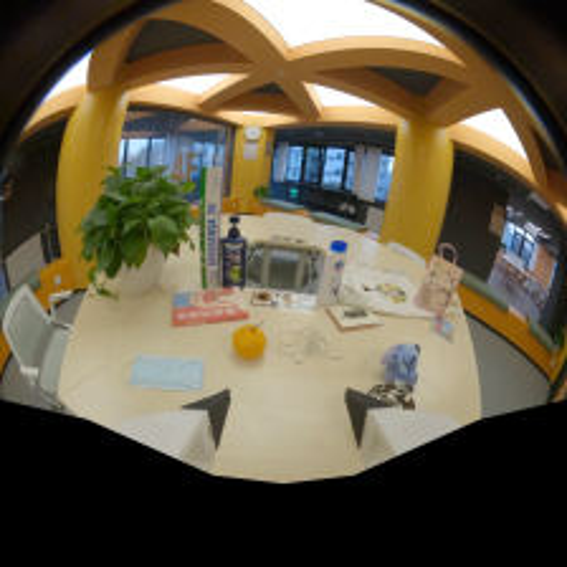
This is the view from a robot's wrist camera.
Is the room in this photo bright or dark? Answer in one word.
Bright
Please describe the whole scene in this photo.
A fisheye view shows a pale table in a room with yellow columns and curved beams overhead. On the table are a leafy potted plant, bottles, a face mask, a round orange fruit, a cable, a blue plush toy and some bags and flat items. Two gripper fingers reach in from the bottom of the view, and windows can be seen in the background.
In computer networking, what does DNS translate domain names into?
IP addresses
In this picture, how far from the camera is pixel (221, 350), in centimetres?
Pixel (221, 350) sits about 48.1 centimeters away.
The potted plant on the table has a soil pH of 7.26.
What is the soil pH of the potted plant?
pH 7.26
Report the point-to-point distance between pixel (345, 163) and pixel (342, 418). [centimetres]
Roughly 549.3 centimeters in a straight line.
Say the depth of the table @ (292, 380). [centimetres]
42.9 centimeters or so.
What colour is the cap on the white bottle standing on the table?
The cap on the white bottle is blue.
